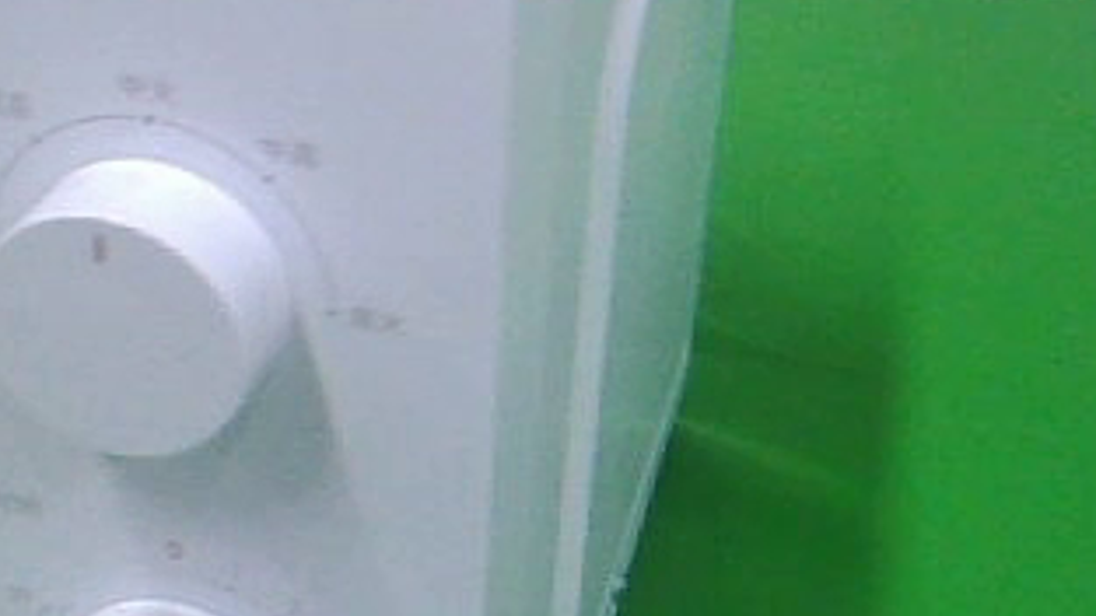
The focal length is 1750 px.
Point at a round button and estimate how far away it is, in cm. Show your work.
Pixel: (131, 295)
Endpoints: (30, 412), (238, 204)
Apparent size = sqrt((238 - 30)^2 + (412 - 204)^2) = 294 px
Real size: about 3.9 cm
Depth = focal length * real size / apparent size = 1750 * 3.9 / 294 = 23.2 cm
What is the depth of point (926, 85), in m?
0.839
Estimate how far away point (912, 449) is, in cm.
56.2
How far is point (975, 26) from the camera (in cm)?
92.3
